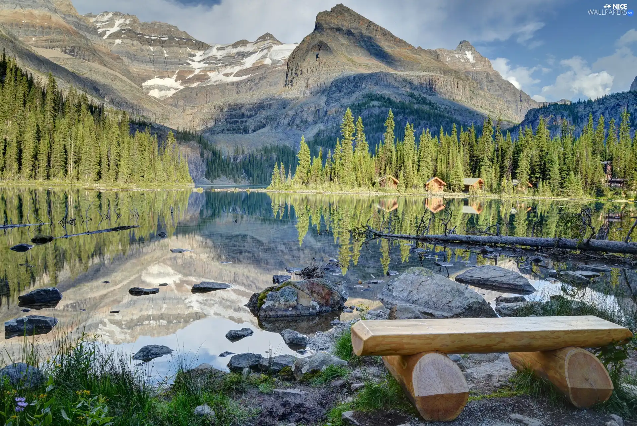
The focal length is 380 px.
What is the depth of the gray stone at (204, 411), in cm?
400.0
